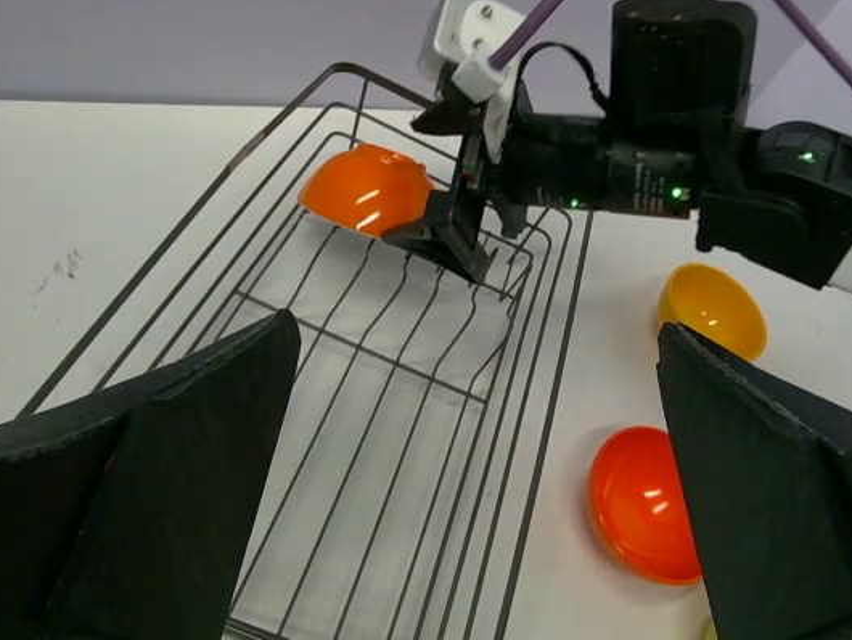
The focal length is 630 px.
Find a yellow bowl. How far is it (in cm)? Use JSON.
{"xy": [701, 298], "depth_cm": 64.9}
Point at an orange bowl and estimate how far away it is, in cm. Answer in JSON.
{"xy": [372, 188], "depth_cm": 45.8}
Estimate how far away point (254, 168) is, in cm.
56.6
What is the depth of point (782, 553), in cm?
8.4
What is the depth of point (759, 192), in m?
0.312
